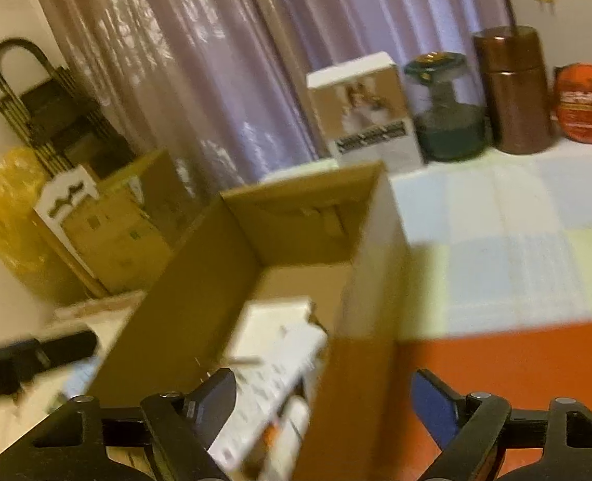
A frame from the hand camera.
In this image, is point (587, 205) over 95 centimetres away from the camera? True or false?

false

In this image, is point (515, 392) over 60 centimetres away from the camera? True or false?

false

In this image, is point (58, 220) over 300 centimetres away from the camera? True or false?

false

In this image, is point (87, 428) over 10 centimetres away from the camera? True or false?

false

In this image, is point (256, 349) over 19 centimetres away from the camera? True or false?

true

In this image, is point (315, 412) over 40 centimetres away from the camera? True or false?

false

